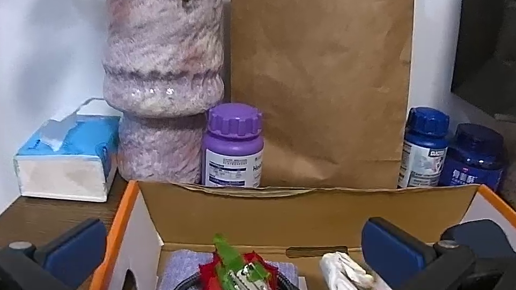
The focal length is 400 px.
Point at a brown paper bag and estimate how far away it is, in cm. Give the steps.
Pixel: (322, 31)
Endpoints: (230, 31), (411, 35)
Span in the image = √((411 - 230)² + (35 - 31)²) = 181 px
True span ≈ 20.0 cm
Distance from the camera = focal length · true span / span in the image = 400 · 20.0 / 181 = 44.2 cm
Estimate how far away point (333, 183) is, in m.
0.437
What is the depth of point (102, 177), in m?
0.399
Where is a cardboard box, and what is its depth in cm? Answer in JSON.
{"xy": [292, 225], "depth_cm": 33.9}
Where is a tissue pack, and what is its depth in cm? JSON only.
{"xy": [69, 157], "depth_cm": 38.8}
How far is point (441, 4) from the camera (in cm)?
44.2
